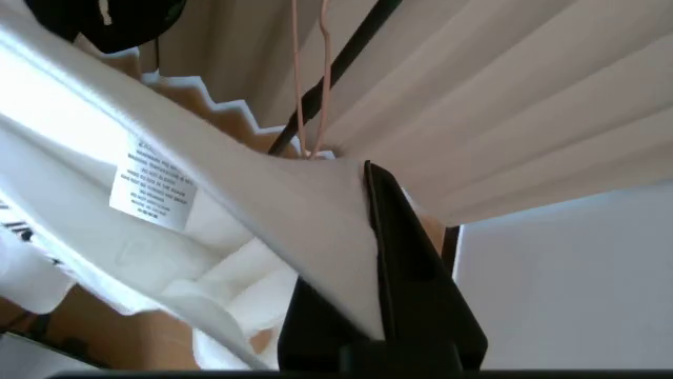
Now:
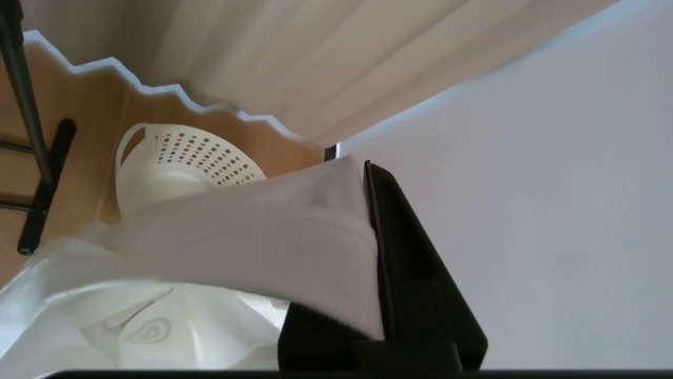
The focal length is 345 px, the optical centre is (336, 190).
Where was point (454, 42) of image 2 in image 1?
[620, 150]
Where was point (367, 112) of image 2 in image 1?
[503, 200]
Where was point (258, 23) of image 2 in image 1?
[425, 114]
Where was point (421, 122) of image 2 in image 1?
[564, 220]
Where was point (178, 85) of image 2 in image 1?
[331, 152]
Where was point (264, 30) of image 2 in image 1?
[428, 119]
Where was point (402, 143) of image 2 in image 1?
[539, 237]
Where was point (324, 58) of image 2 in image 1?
[476, 148]
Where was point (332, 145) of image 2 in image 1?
[455, 226]
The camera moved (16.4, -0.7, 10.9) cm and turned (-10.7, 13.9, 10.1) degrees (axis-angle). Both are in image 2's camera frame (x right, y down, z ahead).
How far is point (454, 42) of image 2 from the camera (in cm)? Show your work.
In image 1: (620, 150)
Lens distortion: small
Corrected for the turn = (620, 150) rotated by (10.7, -13.9, -10.1) degrees = (496, 55)
Parallax in x = 496 - 454 = 42 px
Pixels from centre = 496 - 336 = 160 px
Depth = (focal length · move right - pixels from centre · move ahead) / parallax = (345 · 16.4 - 160 · 10.9) / 42 = (5658 - 1744) / 42 = 3914 / 42 = 93.2 cm
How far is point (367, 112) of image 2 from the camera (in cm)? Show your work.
In image 1: (503, 200)
Lens distortion: small
Corrected for the turn = (503, 200) rotated by (10.7, -13.9, -10.1) degrees = (405, 116)
Parallax in x = 405 - 367 = 38 px
Pixels from centre = 405 - 336 = 69 px
Depth = (focal length · move right - pixels from centre · move ahead) / parallax = (345 · 16.4 - 69 · 10.9) / 38 = (5658 - 752.1) / 38 = 4905.9 / 38 = 129.1 cm
